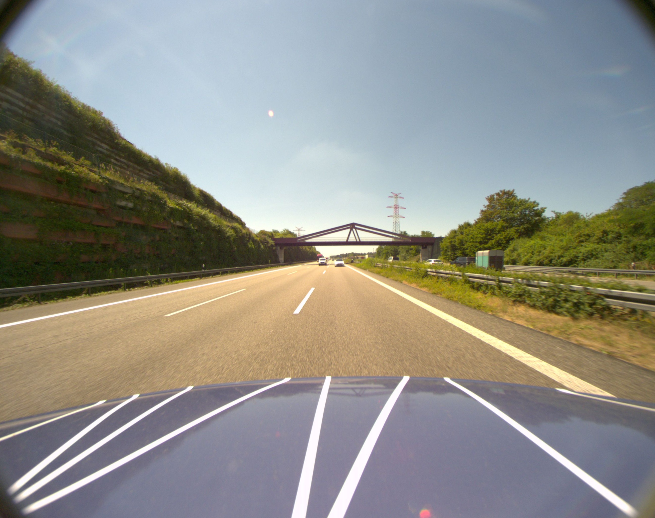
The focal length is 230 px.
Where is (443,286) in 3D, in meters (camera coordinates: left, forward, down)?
(-5.66, 11.38, 1.21)

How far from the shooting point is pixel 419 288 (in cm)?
1129

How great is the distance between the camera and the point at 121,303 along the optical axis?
989 cm

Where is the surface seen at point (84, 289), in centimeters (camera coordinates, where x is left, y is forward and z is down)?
(1191, 1120, 137)

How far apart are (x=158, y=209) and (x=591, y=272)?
4126 cm

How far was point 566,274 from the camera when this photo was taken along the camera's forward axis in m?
24.2

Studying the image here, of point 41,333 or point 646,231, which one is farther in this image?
point 646,231

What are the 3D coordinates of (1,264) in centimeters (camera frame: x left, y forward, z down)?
(1493, 1050, 14)

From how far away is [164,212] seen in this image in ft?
72.3

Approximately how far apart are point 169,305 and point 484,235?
167 ft

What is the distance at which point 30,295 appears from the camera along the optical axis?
9.24m

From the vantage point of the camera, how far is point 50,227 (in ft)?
41.6

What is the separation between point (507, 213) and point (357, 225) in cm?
3337

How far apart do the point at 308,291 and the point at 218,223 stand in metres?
25.5

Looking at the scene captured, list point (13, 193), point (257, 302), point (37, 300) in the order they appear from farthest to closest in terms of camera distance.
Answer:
point (13, 193) → point (37, 300) → point (257, 302)

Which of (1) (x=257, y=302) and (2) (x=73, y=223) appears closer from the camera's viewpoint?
(1) (x=257, y=302)

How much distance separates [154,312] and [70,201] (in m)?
13.0

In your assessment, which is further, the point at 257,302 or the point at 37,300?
the point at 37,300

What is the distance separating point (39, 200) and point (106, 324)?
41.0ft

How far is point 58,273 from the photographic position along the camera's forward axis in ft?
41.6

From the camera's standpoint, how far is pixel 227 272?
30.1 m

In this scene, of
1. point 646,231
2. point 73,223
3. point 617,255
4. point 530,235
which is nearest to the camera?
point 73,223

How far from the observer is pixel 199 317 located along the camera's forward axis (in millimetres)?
7034
